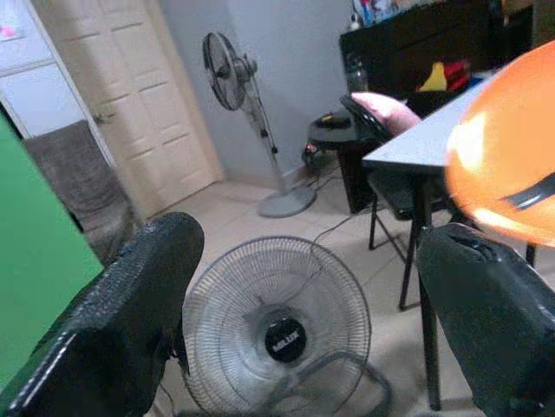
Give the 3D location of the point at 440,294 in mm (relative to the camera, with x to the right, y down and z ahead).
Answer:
(39, 21, 87)

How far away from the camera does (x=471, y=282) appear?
0.243 ft

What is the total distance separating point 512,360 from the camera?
2.52 inches

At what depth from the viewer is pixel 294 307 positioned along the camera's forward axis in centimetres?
80.6

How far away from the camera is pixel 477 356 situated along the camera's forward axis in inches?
2.91

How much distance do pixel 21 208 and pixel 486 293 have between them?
373mm

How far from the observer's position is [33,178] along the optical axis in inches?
12.66

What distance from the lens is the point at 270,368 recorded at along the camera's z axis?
2.498 feet

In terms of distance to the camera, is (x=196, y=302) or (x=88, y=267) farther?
(x=196, y=302)

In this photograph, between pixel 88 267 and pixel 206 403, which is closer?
pixel 88 267

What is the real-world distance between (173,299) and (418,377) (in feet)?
3.22

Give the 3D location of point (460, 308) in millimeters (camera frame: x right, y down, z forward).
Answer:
(40, 22, 78)

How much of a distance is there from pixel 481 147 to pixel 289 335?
600 millimetres

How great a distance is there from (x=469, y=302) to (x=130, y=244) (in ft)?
0.24

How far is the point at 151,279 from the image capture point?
0.07 meters

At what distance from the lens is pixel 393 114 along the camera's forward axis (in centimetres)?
99.6

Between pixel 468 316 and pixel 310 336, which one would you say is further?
pixel 310 336
